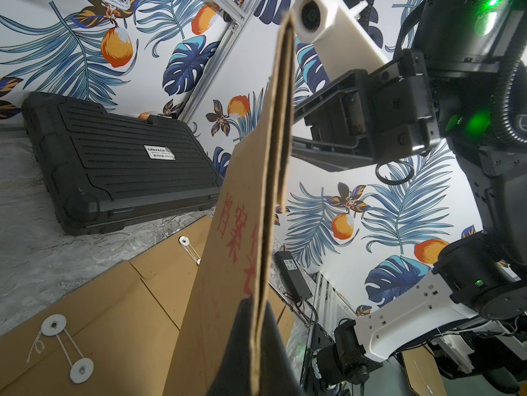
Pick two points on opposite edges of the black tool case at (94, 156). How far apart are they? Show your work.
Real size: about 36.6 cm
Edge pixels: (42, 169), (192, 133)
Apparent size = sqrt((192 - 42)^2 + (169 - 133)^2) = 154 px
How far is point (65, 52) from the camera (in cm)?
42.2
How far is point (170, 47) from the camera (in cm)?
59.7
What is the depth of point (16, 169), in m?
0.37
